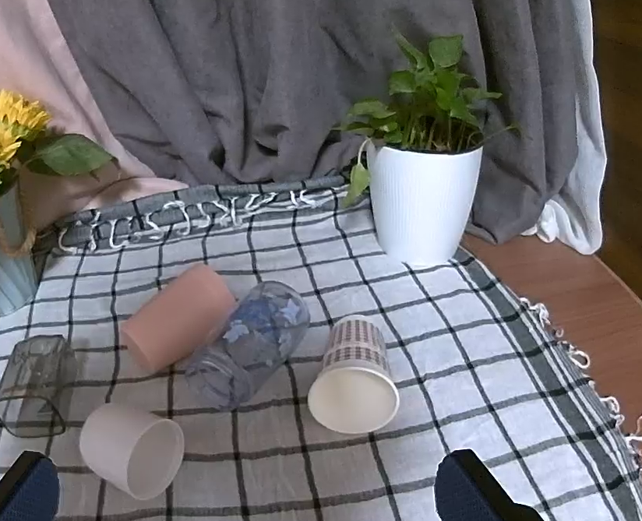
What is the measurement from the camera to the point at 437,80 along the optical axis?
0.461m

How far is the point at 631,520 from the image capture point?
0.966ft

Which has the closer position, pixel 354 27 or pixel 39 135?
pixel 39 135

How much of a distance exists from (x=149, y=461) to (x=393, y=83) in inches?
16.21

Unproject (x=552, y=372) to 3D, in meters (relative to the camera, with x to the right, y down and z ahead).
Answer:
(0.238, 0.105, 0.438)

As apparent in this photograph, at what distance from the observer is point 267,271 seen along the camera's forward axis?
1.932 ft

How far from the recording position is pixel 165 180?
2.304 ft

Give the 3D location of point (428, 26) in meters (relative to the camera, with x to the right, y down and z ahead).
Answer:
(0.143, -0.294, 0.544)

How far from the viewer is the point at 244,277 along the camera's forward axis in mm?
579

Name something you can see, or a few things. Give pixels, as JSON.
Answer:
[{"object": "square glass", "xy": [34, 386]}]

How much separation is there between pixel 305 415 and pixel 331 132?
1.348 feet

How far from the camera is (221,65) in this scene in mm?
582

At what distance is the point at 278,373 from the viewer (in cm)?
44.9

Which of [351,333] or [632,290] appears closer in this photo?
[351,333]

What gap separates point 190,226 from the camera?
2.214ft

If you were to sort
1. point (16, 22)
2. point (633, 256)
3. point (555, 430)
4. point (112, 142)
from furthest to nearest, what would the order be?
point (112, 142), point (633, 256), point (16, 22), point (555, 430)

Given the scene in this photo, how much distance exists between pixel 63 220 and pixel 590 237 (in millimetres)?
771

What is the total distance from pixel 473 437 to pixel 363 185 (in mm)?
285
